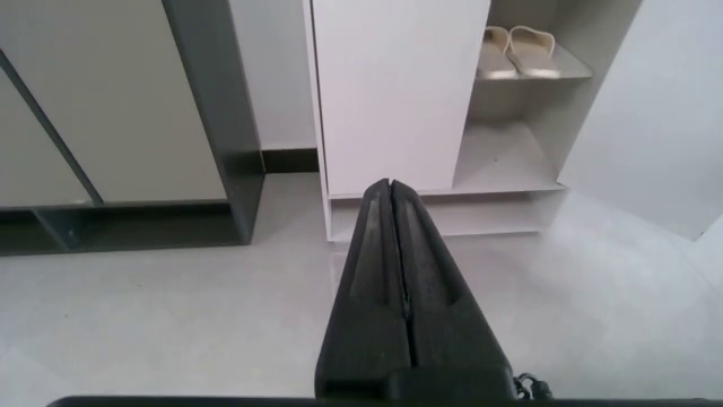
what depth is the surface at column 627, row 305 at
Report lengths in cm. ~72.5 cm.
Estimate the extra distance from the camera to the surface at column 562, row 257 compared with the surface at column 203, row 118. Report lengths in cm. ~21.2 cm.
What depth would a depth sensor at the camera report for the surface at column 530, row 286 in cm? ~75.6 cm.
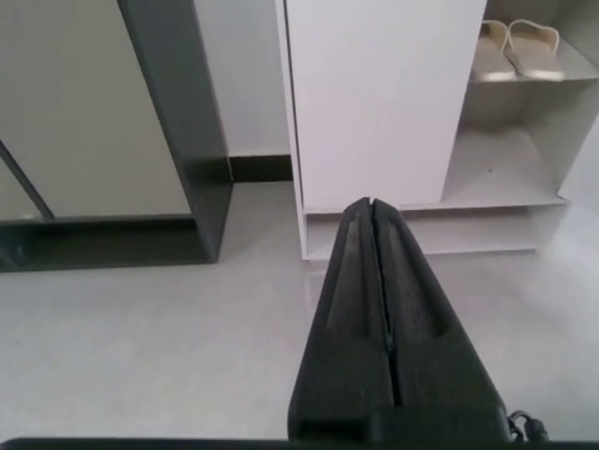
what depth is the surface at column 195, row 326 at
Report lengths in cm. ~75.1 cm.
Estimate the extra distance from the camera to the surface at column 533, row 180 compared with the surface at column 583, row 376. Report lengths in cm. ~11.5 cm.
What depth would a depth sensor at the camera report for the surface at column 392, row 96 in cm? ~56.9 cm.
